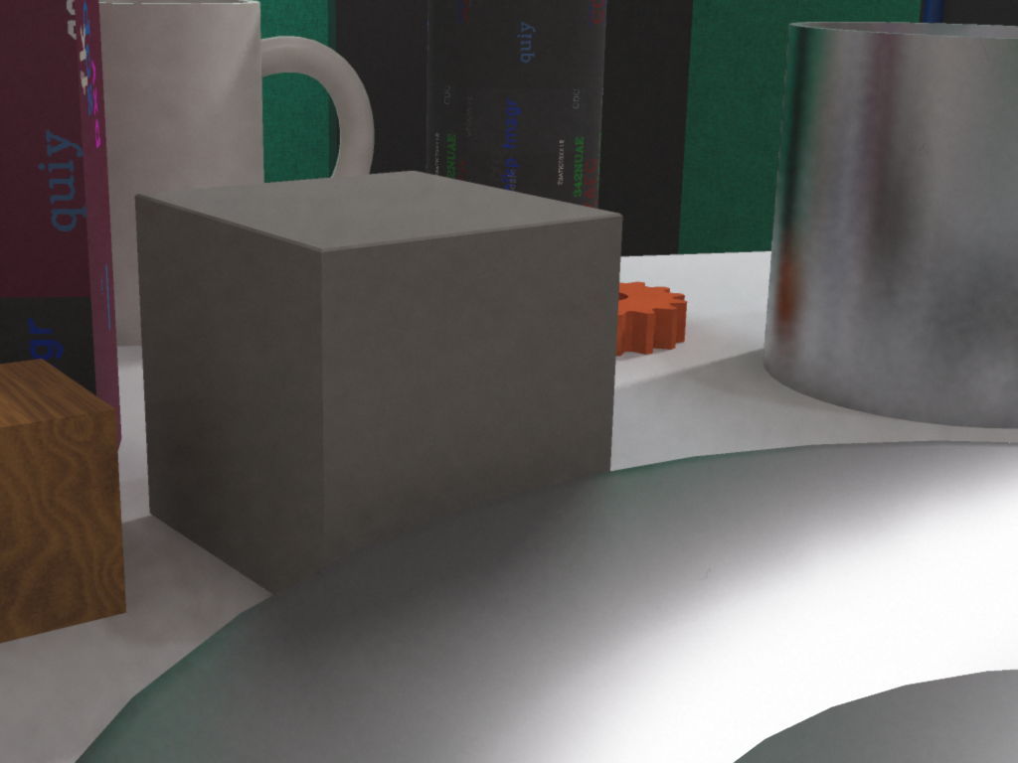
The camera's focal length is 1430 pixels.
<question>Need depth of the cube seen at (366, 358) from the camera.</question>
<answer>About 20.8 cm</answer>
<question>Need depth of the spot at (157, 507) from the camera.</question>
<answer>About 25.4 cm</answer>
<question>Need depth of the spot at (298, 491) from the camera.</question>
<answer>About 21.4 cm</answer>
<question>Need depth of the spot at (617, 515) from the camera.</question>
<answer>About 21.9 cm</answer>
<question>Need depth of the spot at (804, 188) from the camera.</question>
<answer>About 33.4 cm</answer>
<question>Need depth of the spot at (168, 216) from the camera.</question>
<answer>About 23.3 cm</answer>
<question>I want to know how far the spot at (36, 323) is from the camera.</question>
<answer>About 24.8 cm</answer>
